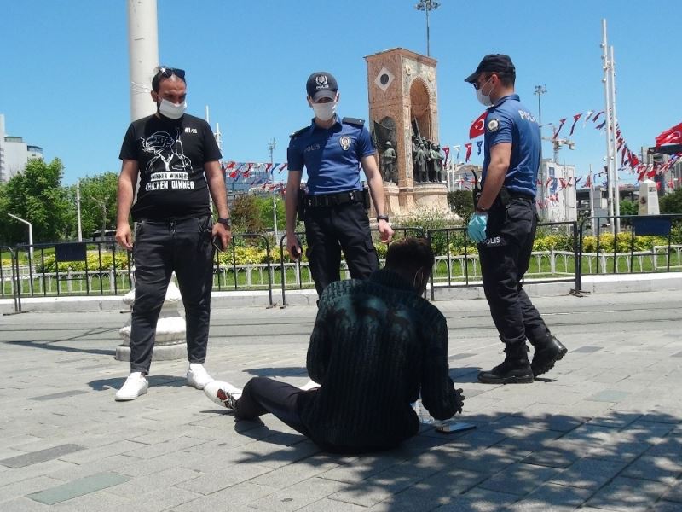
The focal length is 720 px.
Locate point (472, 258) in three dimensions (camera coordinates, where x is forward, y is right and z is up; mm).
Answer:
(13945, 2568, -42)

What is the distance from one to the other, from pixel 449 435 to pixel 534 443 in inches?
15.8

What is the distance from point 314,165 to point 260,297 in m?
8.38

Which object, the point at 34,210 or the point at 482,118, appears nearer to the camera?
the point at 482,118

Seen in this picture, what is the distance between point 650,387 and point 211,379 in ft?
8.87

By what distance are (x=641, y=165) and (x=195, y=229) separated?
39323 mm

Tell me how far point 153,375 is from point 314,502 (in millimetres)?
3142

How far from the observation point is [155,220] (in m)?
4.61

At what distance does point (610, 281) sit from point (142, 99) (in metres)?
8.82

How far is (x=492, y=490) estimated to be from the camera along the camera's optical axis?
2617mm

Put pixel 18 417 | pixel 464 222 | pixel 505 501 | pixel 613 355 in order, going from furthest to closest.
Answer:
pixel 464 222, pixel 613 355, pixel 18 417, pixel 505 501

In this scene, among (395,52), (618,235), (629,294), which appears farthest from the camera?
(395,52)

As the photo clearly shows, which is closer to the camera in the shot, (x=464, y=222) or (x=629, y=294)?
(x=629, y=294)

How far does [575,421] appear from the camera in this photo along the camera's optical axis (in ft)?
11.7

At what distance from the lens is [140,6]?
6.39 metres

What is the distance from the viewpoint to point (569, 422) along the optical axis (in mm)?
3535

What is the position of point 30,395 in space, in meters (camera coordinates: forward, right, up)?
(4.84, -2.10, -0.94)

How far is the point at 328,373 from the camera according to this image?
293 cm

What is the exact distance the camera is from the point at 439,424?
3.53m

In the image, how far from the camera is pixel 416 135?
30641mm

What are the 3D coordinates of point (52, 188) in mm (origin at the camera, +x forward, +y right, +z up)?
(67500, -27234, 6396)

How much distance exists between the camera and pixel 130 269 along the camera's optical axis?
364 inches

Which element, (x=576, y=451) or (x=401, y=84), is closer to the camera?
(x=576, y=451)
